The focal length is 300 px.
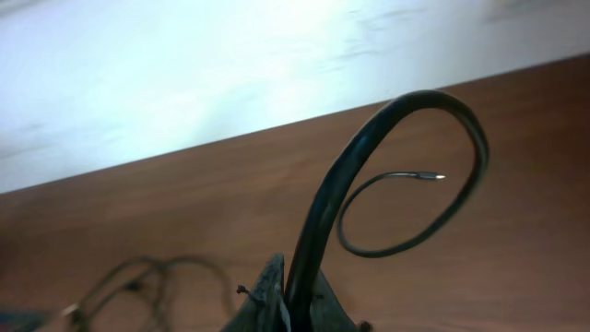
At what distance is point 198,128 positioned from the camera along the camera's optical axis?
0.649 metres

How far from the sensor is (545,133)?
489 millimetres

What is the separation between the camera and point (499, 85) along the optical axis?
0.561m

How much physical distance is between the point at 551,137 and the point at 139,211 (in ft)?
2.560

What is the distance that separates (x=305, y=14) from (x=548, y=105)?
17.54 inches

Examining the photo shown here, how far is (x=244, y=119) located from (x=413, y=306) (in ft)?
1.491

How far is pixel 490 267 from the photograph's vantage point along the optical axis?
41.1cm

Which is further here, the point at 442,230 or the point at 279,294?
the point at 442,230

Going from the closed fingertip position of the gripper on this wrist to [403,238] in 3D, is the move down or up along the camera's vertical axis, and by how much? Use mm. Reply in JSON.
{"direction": "down", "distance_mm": 80}

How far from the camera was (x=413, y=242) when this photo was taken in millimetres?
457

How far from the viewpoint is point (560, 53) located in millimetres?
540

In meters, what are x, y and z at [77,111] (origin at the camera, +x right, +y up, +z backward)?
(-0.423, 0.105, -0.584)

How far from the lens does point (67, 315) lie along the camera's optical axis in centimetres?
55.3

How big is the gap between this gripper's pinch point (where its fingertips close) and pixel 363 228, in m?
0.417

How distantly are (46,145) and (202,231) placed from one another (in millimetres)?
423

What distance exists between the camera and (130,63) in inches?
19.79

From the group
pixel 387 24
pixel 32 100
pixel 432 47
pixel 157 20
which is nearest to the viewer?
pixel 157 20

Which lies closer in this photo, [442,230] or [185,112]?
[442,230]

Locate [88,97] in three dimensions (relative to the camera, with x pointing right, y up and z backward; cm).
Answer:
(-38.3, 12.7, -55.7)

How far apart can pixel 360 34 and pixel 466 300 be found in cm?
42.3

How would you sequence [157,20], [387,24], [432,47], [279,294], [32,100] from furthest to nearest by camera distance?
[32,100] → [432,47] → [387,24] → [157,20] → [279,294]

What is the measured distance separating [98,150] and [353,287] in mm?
630

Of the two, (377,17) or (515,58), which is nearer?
(377,17)

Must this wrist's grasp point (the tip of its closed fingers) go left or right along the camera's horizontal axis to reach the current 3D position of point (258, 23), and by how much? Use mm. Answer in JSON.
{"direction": "left", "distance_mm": 52}

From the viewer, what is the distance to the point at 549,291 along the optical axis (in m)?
0.380

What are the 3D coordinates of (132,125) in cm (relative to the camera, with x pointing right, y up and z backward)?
(-33.8, 8.2, -62.8)

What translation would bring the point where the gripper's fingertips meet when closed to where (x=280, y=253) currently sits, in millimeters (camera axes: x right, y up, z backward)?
(-20, -114, -411)
